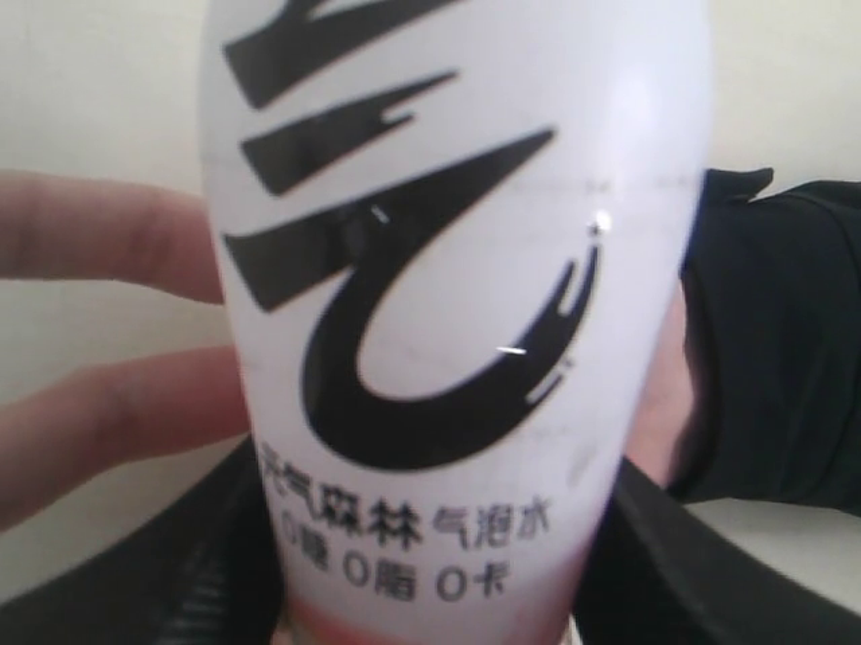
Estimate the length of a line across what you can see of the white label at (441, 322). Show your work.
Actual size: about 4.6 cm
Endpoints: (232, 322), (661, 322)
Size in pixels = 661 - 232 = 429 px
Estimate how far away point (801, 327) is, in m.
0.18
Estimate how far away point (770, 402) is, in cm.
17.7
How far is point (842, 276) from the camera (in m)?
0.18
